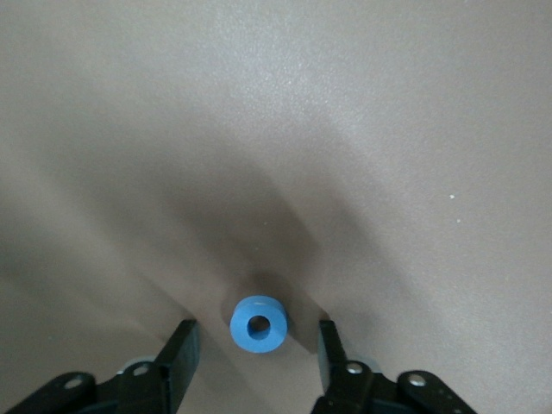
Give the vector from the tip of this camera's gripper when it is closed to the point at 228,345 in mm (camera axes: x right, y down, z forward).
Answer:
(-13, 0, -9)

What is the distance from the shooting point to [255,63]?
131 mm

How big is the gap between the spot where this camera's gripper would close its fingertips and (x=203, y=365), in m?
0.028

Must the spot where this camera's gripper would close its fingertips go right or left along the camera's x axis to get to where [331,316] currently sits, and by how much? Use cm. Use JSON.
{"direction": "right", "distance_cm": 3.5}

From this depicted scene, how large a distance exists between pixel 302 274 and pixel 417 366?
0.073 metres

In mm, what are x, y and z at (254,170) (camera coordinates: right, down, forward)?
(-10, -17, 139)

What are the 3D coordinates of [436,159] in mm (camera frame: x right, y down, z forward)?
(66, -21, 139)

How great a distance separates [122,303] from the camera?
150 mm

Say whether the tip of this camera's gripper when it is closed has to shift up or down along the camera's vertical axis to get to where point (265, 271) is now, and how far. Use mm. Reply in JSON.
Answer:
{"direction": "up", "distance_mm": 35}

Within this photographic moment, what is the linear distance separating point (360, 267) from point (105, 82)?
0.130m

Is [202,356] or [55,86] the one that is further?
[202,356]

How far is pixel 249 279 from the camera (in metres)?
0.149

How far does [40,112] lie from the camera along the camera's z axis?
0.134 m

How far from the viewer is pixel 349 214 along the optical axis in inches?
5.63

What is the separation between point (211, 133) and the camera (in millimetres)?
136

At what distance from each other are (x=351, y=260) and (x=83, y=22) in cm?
14.4

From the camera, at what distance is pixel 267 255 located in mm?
147

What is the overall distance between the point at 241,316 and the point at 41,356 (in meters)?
0.098

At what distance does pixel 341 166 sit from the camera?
0.139m

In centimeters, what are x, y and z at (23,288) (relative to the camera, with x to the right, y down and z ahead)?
(-11.4, 3.5, 14.8)

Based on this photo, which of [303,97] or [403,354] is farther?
[403,354]

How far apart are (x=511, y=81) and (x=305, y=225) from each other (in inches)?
3.96

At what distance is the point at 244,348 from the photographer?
6.12 inches

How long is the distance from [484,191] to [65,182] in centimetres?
17.7
